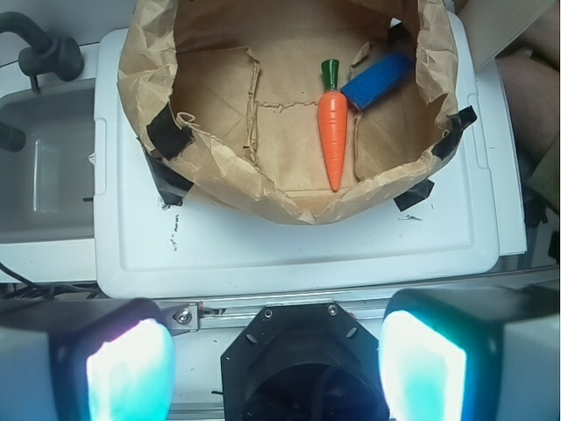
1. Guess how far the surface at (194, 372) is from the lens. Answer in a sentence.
That's 0.282 m.
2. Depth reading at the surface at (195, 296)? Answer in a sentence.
It's about 0.287 m away.
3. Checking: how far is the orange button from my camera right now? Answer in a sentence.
This image doesn't seem to have an orange button in it.
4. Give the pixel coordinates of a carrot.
(333, 136)
